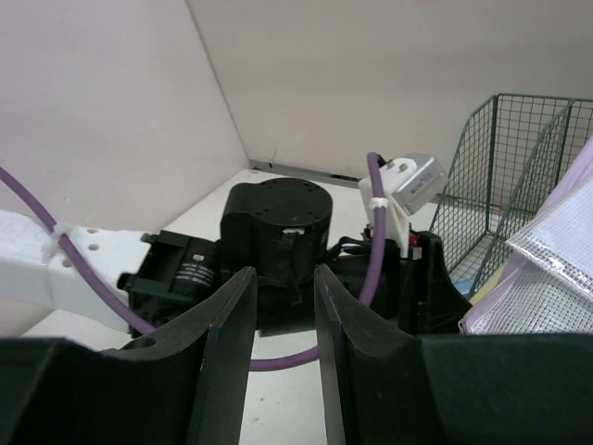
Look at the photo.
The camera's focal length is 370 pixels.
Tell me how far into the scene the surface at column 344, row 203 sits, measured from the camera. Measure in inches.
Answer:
Approx. 31.7 in.
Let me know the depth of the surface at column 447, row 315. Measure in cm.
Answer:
Approx. 30.0 cm.
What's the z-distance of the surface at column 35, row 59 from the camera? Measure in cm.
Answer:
Approx. 65.9 cm.
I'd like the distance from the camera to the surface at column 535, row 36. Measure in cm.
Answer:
Approx. 51.1 cm.
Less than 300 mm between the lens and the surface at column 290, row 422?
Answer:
No.
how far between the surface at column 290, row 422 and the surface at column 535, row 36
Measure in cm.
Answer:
Approx. 62.1 cm.
